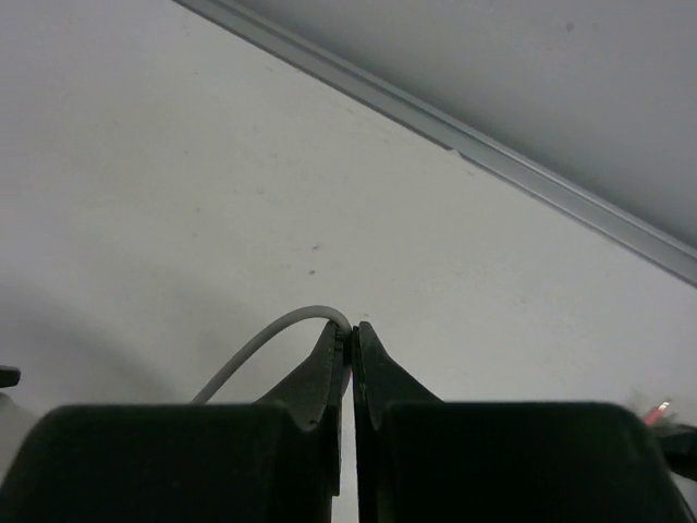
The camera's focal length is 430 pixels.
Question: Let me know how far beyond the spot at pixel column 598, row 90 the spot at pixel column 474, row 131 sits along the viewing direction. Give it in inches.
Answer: 4.2

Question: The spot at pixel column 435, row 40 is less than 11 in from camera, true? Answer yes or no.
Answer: No

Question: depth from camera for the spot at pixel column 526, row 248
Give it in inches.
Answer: 18.2

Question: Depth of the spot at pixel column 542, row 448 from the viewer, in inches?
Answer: 1.2

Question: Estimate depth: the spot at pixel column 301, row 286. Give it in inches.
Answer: 17.1

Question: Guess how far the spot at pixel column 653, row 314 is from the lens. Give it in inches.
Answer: 17.6

